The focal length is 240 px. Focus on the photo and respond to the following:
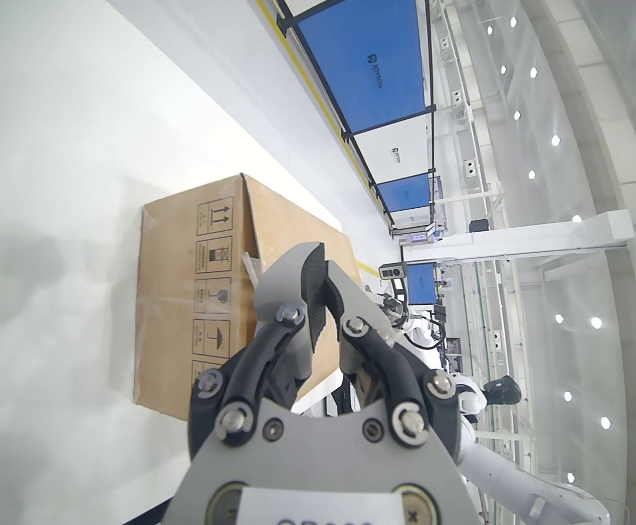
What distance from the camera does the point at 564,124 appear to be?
3.630 metres

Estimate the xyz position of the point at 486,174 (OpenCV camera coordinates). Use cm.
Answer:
(358.6, -197.3, 514.1)

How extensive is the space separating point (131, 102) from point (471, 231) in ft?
20.819

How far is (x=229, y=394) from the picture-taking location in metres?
0.065

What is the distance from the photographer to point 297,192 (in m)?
0.629

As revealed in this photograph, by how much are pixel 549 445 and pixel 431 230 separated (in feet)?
16.834

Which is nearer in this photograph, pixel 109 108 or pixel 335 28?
pixel 109 108

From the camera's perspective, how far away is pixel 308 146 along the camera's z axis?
7.120ft

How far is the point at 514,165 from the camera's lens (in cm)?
493.0

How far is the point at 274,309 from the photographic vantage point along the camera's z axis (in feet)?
0.323

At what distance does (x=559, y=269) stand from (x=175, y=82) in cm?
652.2

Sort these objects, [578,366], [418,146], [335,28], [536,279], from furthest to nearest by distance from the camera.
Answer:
[536,279] → [578,366] → [418,146] → [335,28]

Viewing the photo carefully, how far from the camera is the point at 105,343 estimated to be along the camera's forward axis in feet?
0.783

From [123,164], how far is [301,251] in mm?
292

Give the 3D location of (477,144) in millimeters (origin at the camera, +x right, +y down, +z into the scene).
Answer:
(3326, -2571, 5010)

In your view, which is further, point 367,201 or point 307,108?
point 367,201

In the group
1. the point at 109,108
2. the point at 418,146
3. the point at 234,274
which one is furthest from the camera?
the point at 418,146

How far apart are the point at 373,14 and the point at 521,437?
731.8 cm

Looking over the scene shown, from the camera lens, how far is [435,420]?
6.2cm

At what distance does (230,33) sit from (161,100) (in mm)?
1544

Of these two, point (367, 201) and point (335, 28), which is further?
point (367, 201)

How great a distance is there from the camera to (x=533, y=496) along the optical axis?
16.44 inches

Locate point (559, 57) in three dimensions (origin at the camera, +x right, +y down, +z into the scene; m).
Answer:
(3.919, -3.424, 3.368)
